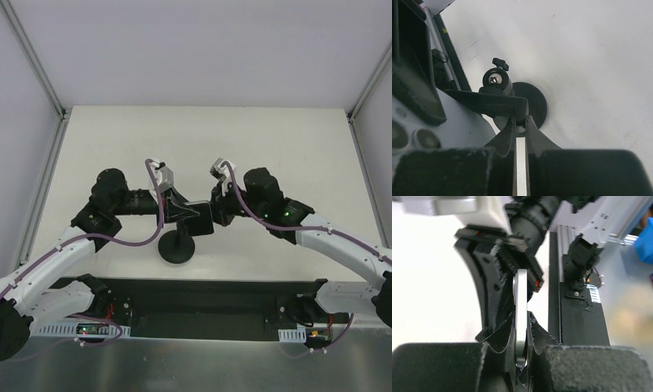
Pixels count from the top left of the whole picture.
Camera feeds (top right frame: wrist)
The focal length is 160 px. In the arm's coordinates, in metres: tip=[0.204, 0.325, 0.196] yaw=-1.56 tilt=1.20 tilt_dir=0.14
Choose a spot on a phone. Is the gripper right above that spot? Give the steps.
Phone: at (489, 100)
Going straight down, the gripper lands at: (521, 119)
Gap right in the picture: about -0.020 m
Gap up in the picture: about 0.012 m
Picture right, in the arm's axes = (cos(yaw), sin(yaw)) = (cos(-1.56), sin(-1.56)) = (0.011, -1.000)
Picture up, in the arm's axes = (-sin(yaw), cos(yaw)) = (1.000, 0.011)
Move = gap right * picture right + gap up * picture up = -0.020 * (0.011, -1.000) + 0.012 * (1.000, 0.011) = (0.012, 0.020) m
Goal = tip + move = (0.204, 0.325) + (0.012, 0.020) = (0.216, 0.345) m
Distance to move = sqrt(0.012^2 + 0.020^2) = 0.023 m
Lined up (within 0.02 m)? 0.023 >= 0.02, so no
